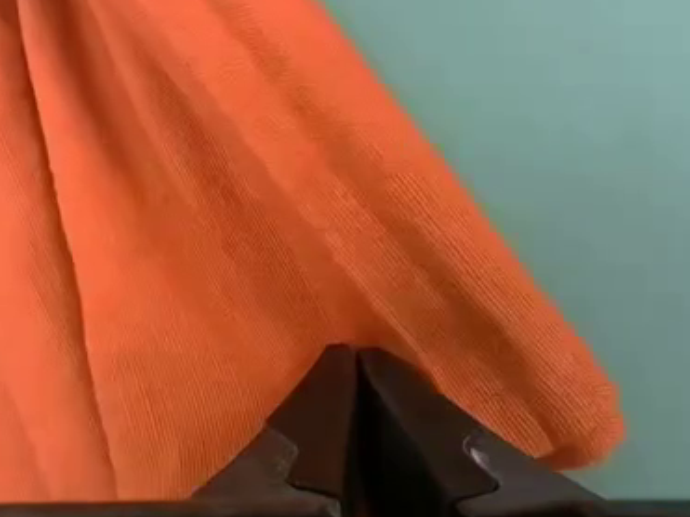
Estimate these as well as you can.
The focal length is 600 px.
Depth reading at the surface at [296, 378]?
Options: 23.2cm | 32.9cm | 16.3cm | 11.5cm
11.5cm
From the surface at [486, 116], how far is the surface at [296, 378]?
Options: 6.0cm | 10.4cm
6.0cm
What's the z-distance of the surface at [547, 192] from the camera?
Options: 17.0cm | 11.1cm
11.1cm
